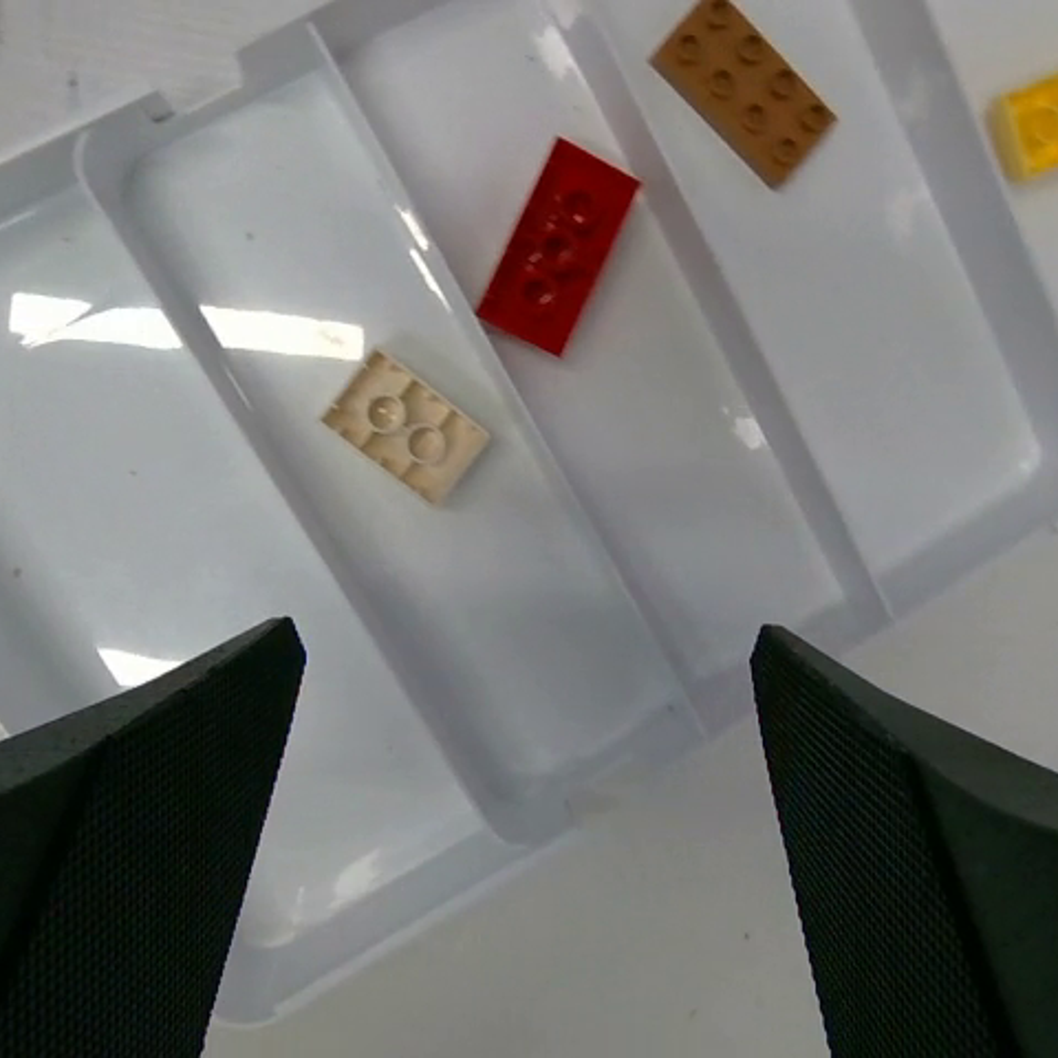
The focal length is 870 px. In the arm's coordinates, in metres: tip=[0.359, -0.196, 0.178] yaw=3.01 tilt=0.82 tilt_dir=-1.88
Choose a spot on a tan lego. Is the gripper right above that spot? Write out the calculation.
Tan lego: at (719, 60)
Where the gripper would land: (458, 548)
Gap right in the image ≈ 0.087 m
Gap up in the image ≈ 0.169 m
Image right, in the arm's axes = (cos(yaw), sin(yaw)) = (cos(3.01), sin(3.01)) = (-0.991, 0.131)
Image up, in the arm's axes = (-sin(yaw), cos(yaw)) = (-0.131, -0.991)
Move = gap right * image right + gap up * image up = 0.087 * (-0.991, 0.131) + 0.169 * (-0.131, -0.991) = (-0.108, -0.156) m
Goal = tip + move = (0.359, -0.196) + (-0.108, -0.156) = (0.251, -0.352) m
Length of the move = sqrt((-0.108)^2 + (-0.156)^2) = 0.190 m
Lined up (within 0.02 m)? 0.190 >= 0.02, so no
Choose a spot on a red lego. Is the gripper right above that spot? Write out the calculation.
Red lego: at (567, 230)
Where the gripper would land: (458, 548)
Gap right in the image ≈ 0.033 m
Gap up in the image ≈ 0.107 m
Image right, in the arm's axes = (cos(yaw), sin(yaw)) = (cos(3.01), sin(3.01)) = (-0.991, 0.131)
Image up, in the arm's axes = (-sin(yaw), cos(yaw)) = (-0.131, -0.991)
Move = gap right * image right + gap up * image up = 0.033 * (-0.991, 0.131) + 0.107 * (-0.131, -0.991) = (-0.047, -0.102) m
Goal = tip + move = (0.359, -0.196) + (-0.047, -0.102) = (0.312, -0.298) m
Length of the move = sqrt((-0.047)^2 + (-0.102)^2) = 0.112 m
Lined up (within 0.02 m)? 0.112 >= 0.02, so no
